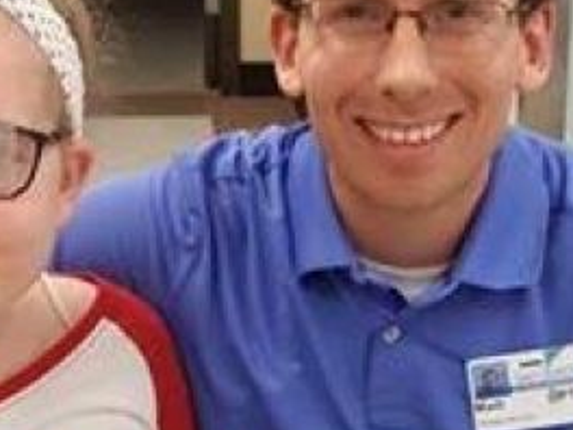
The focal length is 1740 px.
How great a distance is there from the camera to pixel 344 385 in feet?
4.36

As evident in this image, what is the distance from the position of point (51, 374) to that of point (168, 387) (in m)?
0.10

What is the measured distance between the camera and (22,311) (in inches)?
49.3

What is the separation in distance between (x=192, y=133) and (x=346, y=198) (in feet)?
13.3

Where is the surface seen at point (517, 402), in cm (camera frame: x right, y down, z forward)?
(17, 14, 132)

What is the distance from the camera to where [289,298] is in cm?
135

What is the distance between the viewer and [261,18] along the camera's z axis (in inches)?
229

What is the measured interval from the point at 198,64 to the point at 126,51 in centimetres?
38

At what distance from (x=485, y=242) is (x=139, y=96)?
4605 mm

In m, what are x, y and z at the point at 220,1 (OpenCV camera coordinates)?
(-0.22, -0.72, 5.85)

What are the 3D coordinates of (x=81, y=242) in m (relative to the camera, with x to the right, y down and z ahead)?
(-0.16, 0.02, 1.39)

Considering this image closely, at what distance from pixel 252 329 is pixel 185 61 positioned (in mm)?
5222

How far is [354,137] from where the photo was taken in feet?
4.19

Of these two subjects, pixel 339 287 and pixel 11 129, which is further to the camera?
pixel 339 287

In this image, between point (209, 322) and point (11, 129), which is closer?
point (11, 129)

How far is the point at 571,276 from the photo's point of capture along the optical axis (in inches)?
53.2

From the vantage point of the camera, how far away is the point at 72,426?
1223 mm

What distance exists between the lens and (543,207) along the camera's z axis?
53.9 inches

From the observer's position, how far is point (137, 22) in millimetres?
7292

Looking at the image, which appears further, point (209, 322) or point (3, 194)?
point (209, 322)

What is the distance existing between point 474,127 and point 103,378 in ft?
1.07
